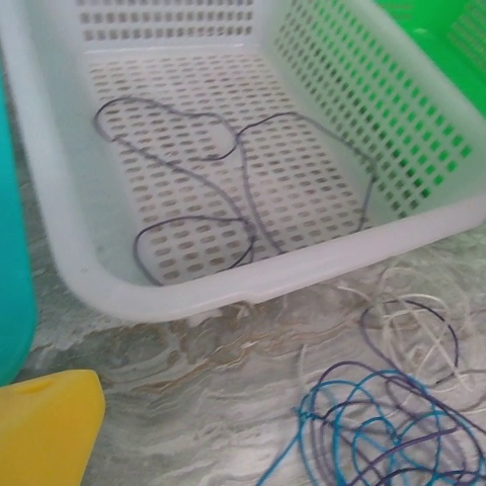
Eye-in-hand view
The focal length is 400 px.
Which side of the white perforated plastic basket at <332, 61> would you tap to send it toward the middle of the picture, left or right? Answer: right
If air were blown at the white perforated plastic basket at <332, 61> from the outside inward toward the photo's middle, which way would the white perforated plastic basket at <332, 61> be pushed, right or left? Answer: left
